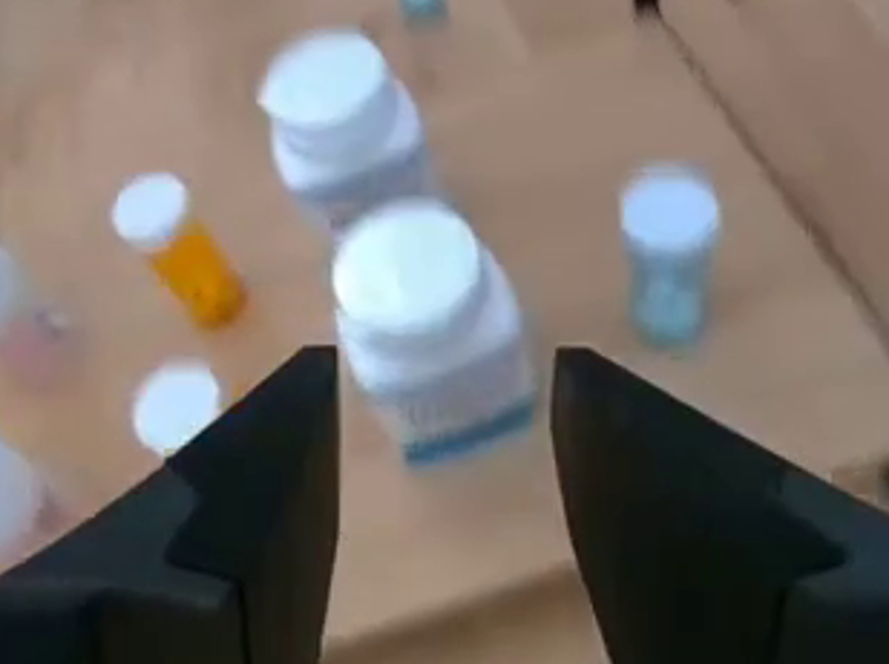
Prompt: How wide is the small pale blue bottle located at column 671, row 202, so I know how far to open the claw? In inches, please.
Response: About 0.9 inches

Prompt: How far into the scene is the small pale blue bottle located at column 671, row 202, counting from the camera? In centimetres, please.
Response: About 25.4 centimetres

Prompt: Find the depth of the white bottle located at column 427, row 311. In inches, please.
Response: About 9.0 inches

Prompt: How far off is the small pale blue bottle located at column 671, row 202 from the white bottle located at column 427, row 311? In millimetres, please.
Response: About 78 millimetres

